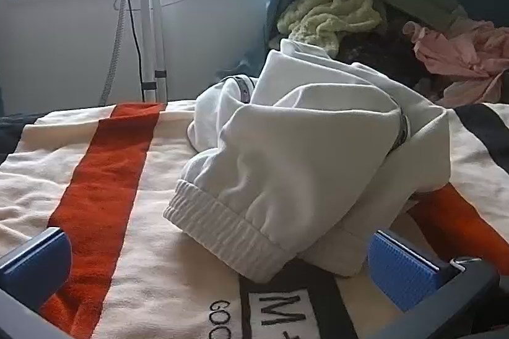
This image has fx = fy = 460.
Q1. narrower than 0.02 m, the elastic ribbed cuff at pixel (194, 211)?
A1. no

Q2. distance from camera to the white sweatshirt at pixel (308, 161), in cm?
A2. Measured from the camera, the white sweatshirt at pixel (308, 161) is 38.6 cm away.

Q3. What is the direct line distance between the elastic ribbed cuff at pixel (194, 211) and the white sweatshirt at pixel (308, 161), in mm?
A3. The real-world distance between the elastic ribbed cuff at pixel (194, 211) and the white sweatshirt at pixel (308, 161) is approximately 116 mm.

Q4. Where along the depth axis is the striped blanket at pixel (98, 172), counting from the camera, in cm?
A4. The distance from the camera to the striped blanket at pixel (98, 172) is 58.8 cm.

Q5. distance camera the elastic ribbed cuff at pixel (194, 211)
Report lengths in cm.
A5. The depth of the elastic ribbed cuff at pixel (194, 211) is 42.2 cm.

